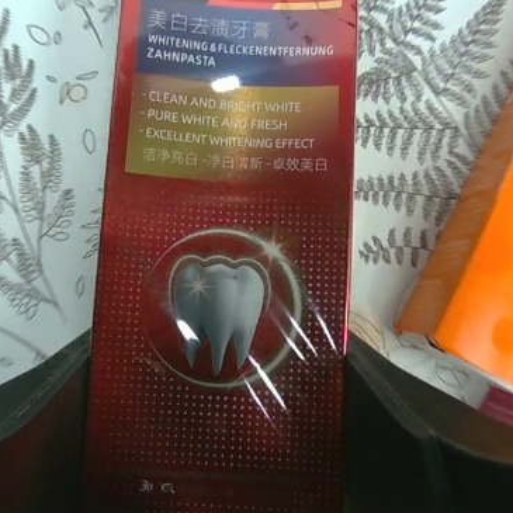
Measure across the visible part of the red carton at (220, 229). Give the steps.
Real size ~ 5.3 cm
Endpoints: (103, 226), (349, 234)
Size in the image = sqrt((349 - 103)**2 + (234 - 226)**2) = 246 px
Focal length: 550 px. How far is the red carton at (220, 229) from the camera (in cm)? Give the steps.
Distance = focal length * real size / size in the image = 550 * 5.3 / 246 = 11.8 cm
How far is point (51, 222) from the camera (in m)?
0.18
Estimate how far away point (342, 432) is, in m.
0.11
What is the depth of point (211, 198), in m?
0.12
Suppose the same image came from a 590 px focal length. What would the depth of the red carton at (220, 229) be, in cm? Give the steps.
Distance = focal length * real size / size in the image = 590 * 5.3 / 246 = 12.7 cm
